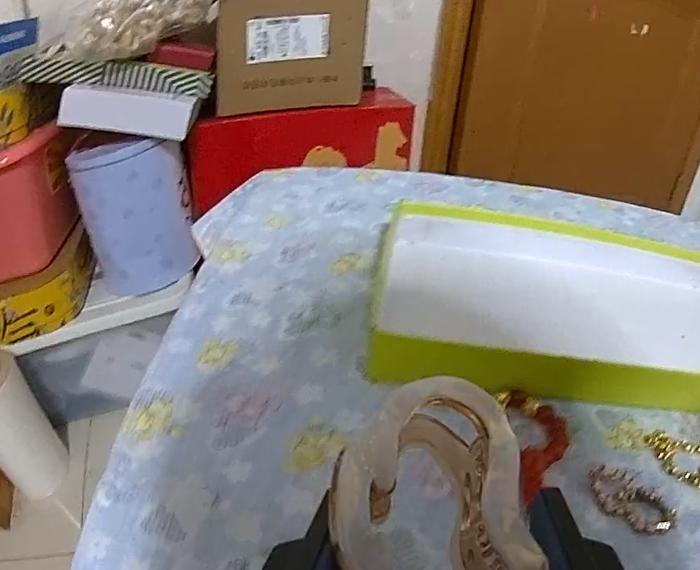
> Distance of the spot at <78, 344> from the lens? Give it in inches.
29.4
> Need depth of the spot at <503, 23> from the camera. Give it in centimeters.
86.9
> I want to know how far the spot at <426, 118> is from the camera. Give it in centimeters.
101.1
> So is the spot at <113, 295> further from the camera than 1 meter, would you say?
nope
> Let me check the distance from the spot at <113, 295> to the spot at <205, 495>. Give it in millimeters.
686
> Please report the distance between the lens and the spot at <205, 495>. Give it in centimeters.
19.2
